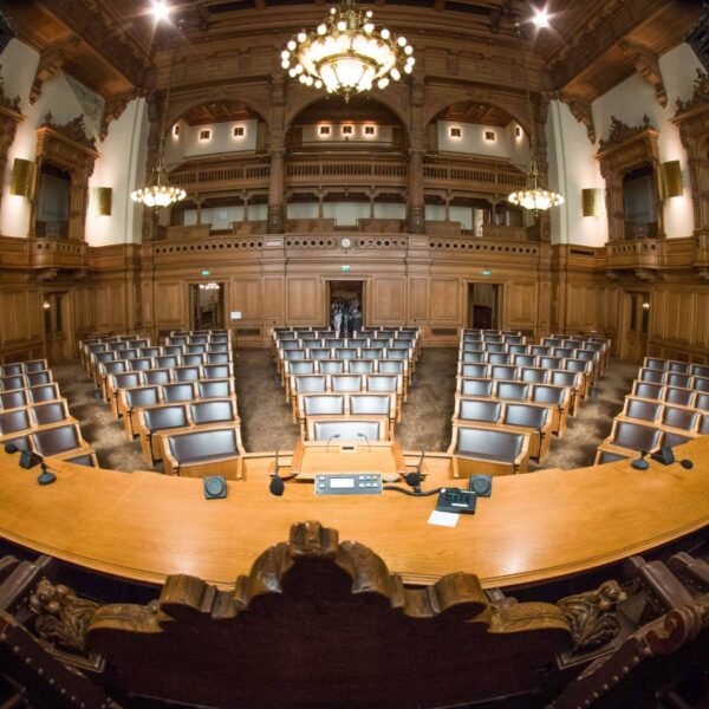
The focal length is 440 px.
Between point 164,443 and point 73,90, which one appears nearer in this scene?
point 164,443

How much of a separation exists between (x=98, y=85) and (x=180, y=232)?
14.4ft

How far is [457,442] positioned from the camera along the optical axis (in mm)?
4512

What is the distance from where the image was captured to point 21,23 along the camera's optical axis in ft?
31.6

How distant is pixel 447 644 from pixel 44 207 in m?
15.2

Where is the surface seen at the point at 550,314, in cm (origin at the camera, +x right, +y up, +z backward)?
(592, 120, -1316)

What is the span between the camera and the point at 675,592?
1.14m

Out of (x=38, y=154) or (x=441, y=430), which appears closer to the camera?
(x=441, y=430)

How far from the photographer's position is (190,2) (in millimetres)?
11156

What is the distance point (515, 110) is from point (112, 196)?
12.3 m

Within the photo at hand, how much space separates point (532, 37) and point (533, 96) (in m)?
1.49

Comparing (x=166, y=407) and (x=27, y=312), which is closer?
(x=166, y=407)

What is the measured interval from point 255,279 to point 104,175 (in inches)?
218

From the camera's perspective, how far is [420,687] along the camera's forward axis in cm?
110

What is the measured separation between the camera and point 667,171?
10570 millimetres

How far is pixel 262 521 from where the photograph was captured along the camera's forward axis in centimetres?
195

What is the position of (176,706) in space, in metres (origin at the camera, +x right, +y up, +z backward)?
(-0.52, -1.02, -1.27)

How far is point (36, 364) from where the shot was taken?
27.2ft

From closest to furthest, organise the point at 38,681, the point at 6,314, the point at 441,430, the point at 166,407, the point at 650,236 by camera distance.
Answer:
the point at 38,681, the point at 166,407, the point at 441,430, the point at 6,314, the point at 650,236

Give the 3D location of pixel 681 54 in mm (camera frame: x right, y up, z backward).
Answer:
(7433, 6815, -9898)

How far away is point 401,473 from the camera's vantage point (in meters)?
2.73

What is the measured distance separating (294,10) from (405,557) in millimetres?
14133

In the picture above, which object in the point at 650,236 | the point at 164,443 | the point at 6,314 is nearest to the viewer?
the point at 164,443
